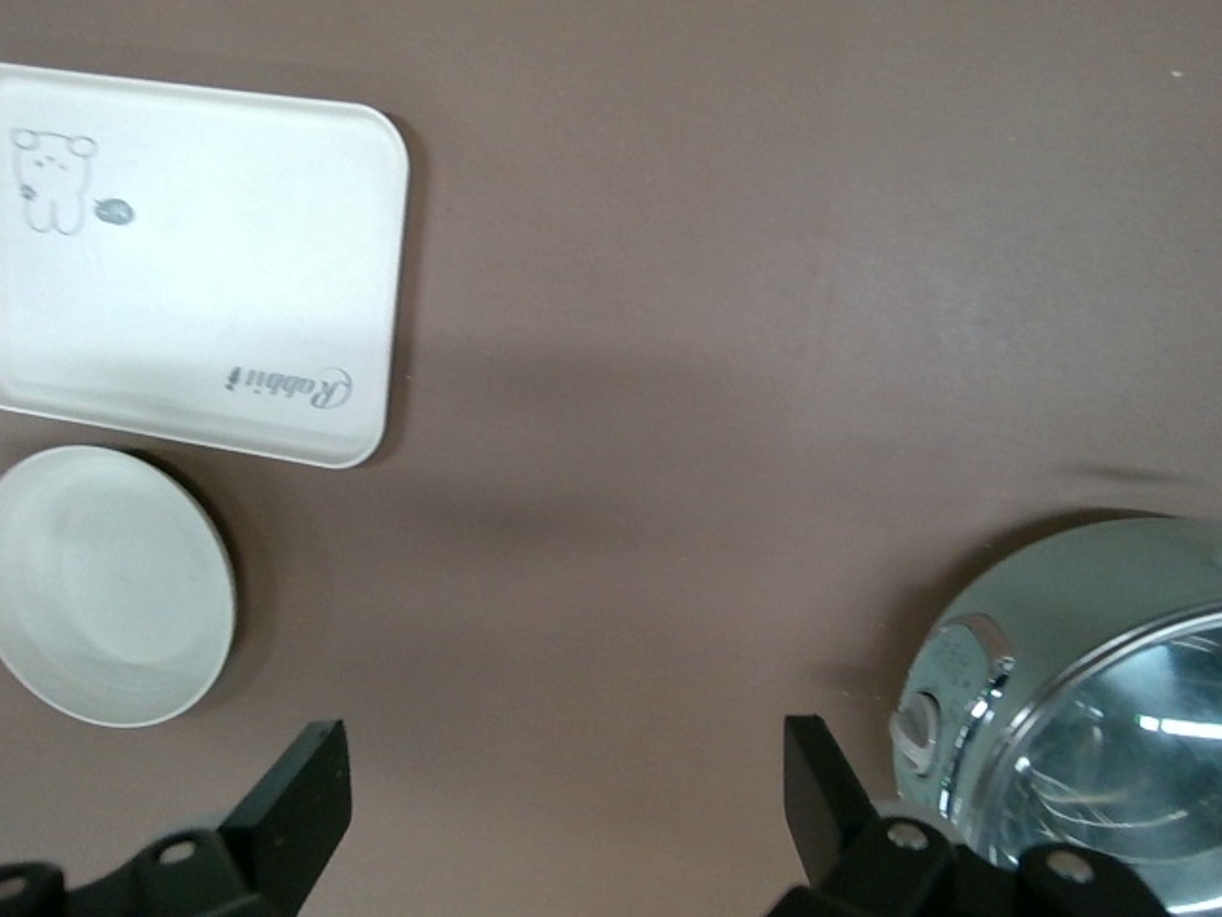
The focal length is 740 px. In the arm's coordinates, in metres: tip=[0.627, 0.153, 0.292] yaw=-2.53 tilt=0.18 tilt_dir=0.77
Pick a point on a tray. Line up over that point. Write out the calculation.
Tray: at (201, 239)
Spot straight below the gripper: (678, 490)
Error right in the picture ~ -0.303 m
Error up in the picture ~ 0.158 m
Picture right, in the arm's axes = (cos(yaw), sin(yaw)) = (cos(-2.53), sin(-2.53)) = (-0.819, -0.574)
Picture up, in the arm's axes = (-sin(yaw), cos(yaw)) = (0.574, -0.819)
Move = error right * picture right + error up * picture up = -0.303 * (-0.819, -0.574) + 0.158 * (0.574, -0.819) = (0.339, 0.045) m
Goal = tip + move = (0.627, 0.153) + (0.339, 0.045) = (0.966, 0.198) m
Distance to move = sqrt(0.339**2 + 0.045**2) = 0.342 m
Lined up to begin with (within 0.02 m)? 0.342 >= 0.02, so no
